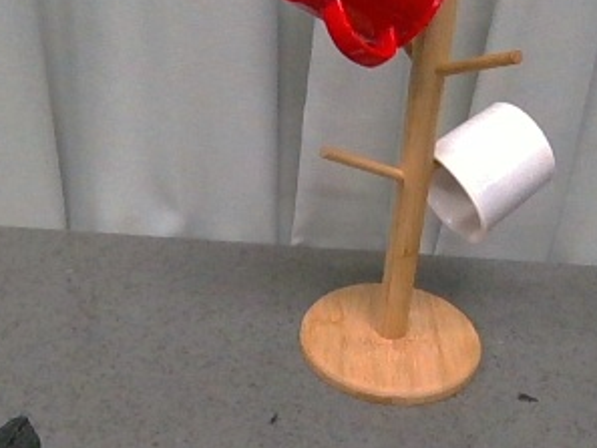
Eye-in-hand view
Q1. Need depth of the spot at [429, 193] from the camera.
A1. 0.516 m

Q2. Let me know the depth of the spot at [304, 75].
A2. 0.648 m

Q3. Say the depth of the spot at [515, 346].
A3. 0.591 m

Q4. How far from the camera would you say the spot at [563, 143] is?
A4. 0.646 m

